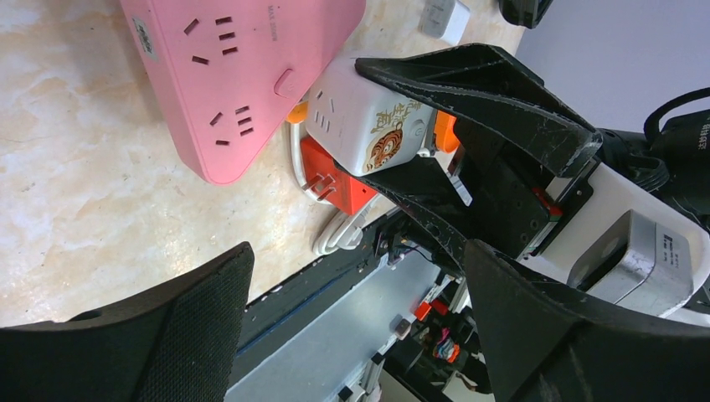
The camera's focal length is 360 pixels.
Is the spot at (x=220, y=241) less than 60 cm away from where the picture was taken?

yes

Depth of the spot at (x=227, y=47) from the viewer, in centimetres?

16.2

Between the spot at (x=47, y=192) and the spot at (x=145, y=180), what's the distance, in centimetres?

4.8

